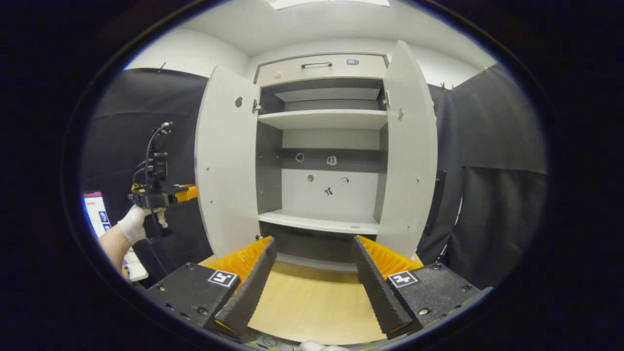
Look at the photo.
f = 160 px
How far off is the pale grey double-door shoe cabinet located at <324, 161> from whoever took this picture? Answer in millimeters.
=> The pale grey double-door shoe cabinet located at <324, 161> sits about 826 mm away.
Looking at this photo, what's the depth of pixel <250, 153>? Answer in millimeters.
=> Pixel <250, 153> sits about 527 mm away.
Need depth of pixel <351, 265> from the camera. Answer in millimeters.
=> 618 mm or so.
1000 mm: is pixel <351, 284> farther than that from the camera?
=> no
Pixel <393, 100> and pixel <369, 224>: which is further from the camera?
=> It would be pixel <369, 224>.
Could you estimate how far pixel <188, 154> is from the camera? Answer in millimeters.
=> Maybe 853 mm.
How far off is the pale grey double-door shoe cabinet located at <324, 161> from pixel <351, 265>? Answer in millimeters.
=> It comes to 620 mm.
